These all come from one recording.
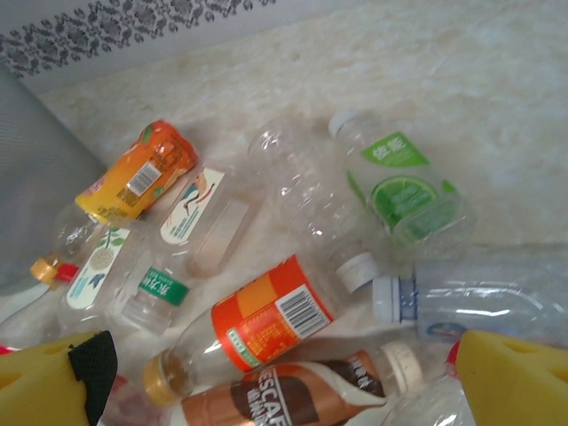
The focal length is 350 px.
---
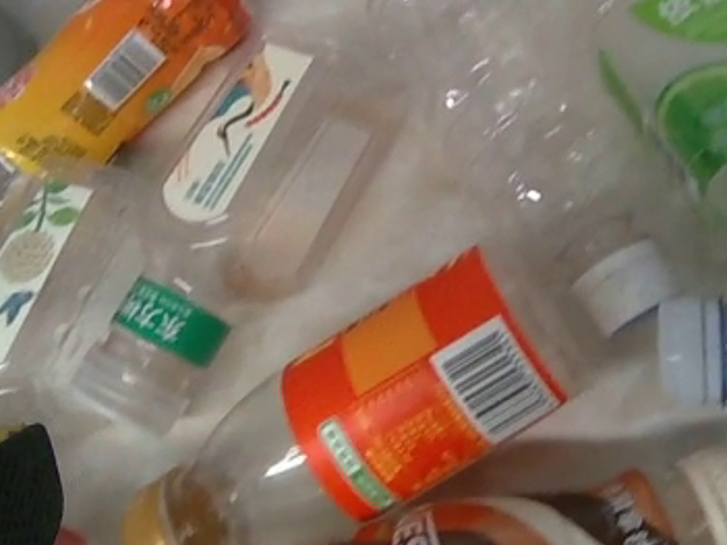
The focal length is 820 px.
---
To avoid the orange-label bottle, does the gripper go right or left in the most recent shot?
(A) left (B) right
(B) right
